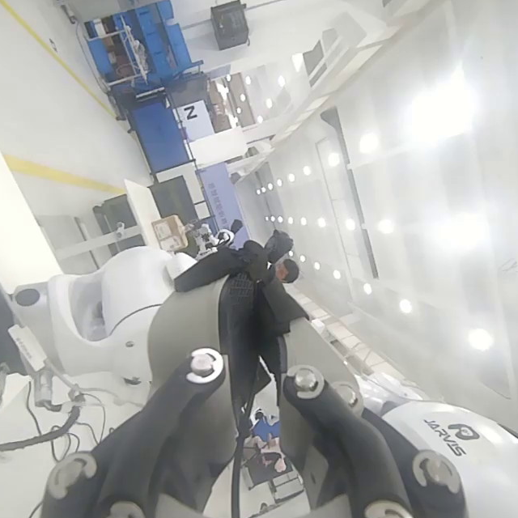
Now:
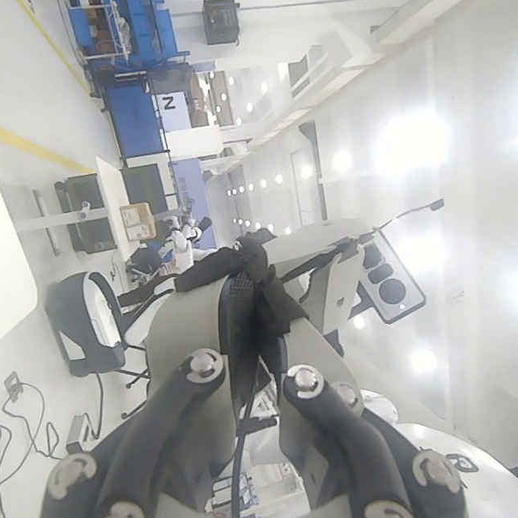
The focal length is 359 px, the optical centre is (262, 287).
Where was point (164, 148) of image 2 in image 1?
[190, 158]
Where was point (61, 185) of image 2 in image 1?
[99, 209]
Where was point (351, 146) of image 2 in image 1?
[377, 126]
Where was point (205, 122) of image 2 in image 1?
[227, 126]
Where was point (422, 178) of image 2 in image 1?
[456, 148]
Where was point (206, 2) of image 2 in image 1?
[213, 9]
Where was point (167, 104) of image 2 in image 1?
[189, 114]
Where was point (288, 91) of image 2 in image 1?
[305, 80]
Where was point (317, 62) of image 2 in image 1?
[332, 47]
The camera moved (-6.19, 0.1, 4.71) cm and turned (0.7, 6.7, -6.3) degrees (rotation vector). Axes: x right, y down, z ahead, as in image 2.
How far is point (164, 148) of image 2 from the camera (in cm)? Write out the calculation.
Match in image 1: (190, 158)
Lens distortion: small
Without the rotation = (190, 158) rotated by (-0.7, -6.7, 6.3) degrees = (161, 150)
Parallax in x = 161 - 164 = -3 px, too small to triangulate
Depth ≈ 626.8 cm
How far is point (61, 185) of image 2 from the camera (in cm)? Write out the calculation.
Match in image 1: (99, 209)
Lens distortion: small
Without the rotation = (99, 209) rotated by (-0.7, -6.7, 6.3) degrees = (56, 188)
Parallax in x = 56 - 61 = -5 px, too small to triangulate
Depth ≈ 318.1 cm
